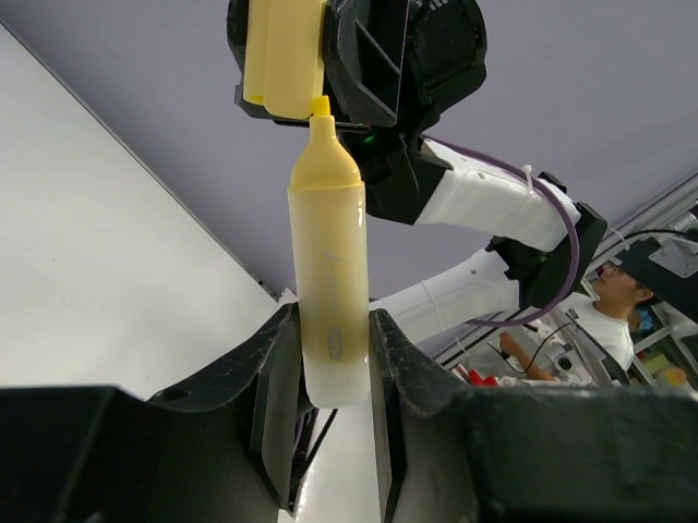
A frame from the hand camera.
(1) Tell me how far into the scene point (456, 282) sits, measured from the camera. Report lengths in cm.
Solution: The camera is 47.3 cm from point (456, 282).
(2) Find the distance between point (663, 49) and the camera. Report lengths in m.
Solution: Somewhere near 0.643 m.
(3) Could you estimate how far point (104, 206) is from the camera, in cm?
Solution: 52.8 cm, roughly.
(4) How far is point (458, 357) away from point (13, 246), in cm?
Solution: Around 69.9 cm, point to point.
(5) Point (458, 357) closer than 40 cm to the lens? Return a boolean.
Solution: False
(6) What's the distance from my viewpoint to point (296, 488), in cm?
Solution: Maybe 48.2 cm.
